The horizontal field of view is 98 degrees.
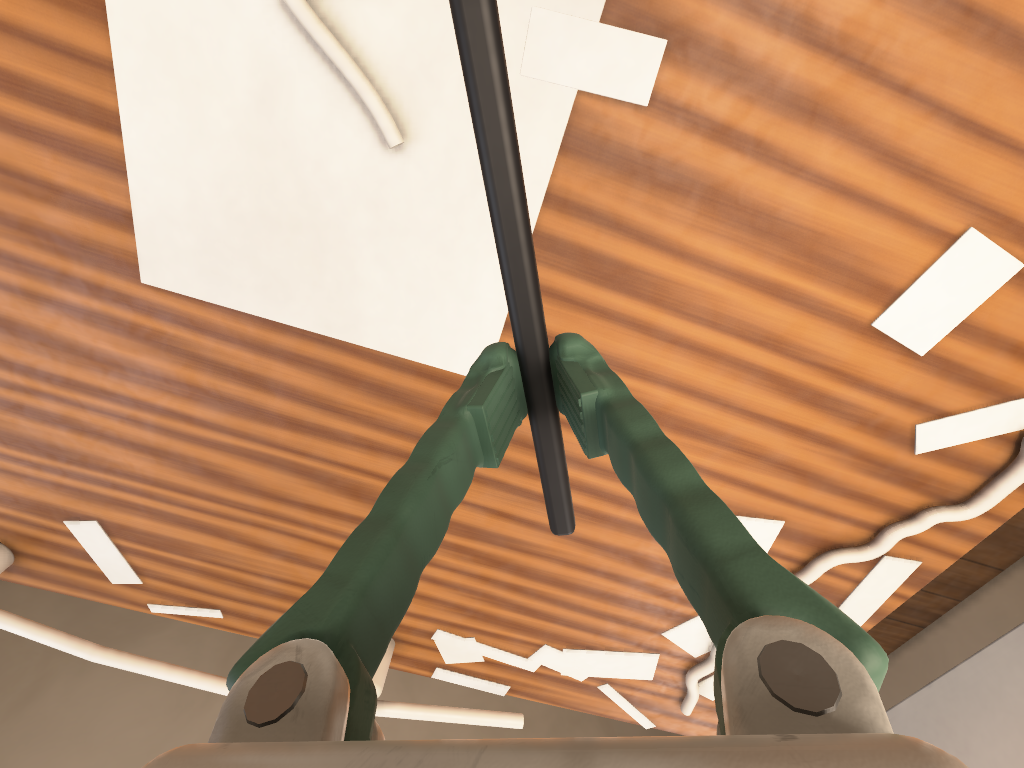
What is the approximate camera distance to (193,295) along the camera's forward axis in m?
0.526

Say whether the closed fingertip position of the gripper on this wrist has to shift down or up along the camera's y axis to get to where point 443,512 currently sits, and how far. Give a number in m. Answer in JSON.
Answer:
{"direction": "down", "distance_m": 0.039}

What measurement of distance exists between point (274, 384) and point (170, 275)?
6.54 inches

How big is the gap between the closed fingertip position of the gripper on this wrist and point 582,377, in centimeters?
3.6

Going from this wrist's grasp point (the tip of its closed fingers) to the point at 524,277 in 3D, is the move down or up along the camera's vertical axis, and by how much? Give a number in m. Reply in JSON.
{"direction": "up", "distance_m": 0.031}

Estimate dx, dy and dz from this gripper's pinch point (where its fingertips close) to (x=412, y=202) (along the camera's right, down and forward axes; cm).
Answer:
(-11.3, -18.4, 28.5)

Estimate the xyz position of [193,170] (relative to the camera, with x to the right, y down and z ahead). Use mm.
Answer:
(-326, -219, 458)

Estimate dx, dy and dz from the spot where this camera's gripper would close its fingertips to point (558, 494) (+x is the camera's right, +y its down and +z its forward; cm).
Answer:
(1.0, 5.1, 1.6)

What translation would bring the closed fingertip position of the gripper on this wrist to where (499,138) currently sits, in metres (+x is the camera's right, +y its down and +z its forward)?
(-0.014, -0.066, -0.049)

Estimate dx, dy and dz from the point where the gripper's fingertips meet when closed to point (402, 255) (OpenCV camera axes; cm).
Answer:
(-13.0, -13.7, 31.3)

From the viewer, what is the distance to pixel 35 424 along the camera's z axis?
2.108ft

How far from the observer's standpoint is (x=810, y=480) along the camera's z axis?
616 millimetres

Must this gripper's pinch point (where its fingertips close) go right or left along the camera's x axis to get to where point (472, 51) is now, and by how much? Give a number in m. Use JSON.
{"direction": "left", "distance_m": 0.021}

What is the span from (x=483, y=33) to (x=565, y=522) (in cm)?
17.7

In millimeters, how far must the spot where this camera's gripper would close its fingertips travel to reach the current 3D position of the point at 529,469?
474

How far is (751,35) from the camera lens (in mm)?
382

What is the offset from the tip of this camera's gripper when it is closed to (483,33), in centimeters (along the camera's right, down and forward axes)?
(-1.8, -8.7, -6.1)

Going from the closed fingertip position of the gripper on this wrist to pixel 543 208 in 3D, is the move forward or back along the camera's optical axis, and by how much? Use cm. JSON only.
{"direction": "forward", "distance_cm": 28.4}

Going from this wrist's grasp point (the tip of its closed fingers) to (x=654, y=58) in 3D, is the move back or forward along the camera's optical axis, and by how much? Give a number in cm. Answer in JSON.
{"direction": "forward", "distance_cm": 21.4}
